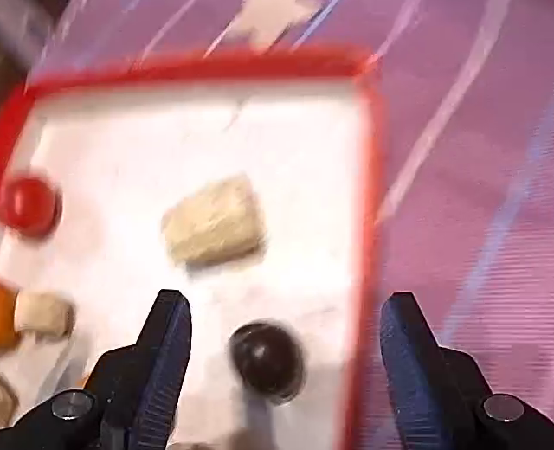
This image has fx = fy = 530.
* **far object the spot at pixel (228, 95) vs the spot at pixel (550, 201):** spot at pixel (228, 95)
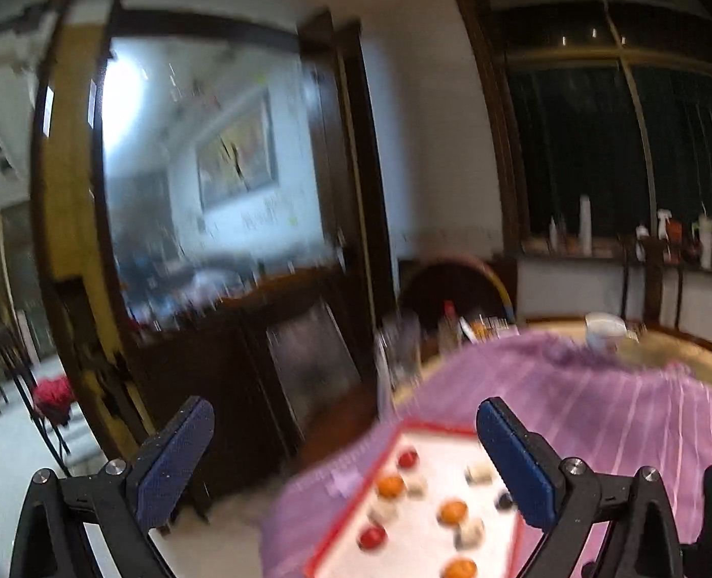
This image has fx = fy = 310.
* **far object the spot at pixel (501, 347) vs the spot at pixel (426, 283):** spot at pixel (426, 283)
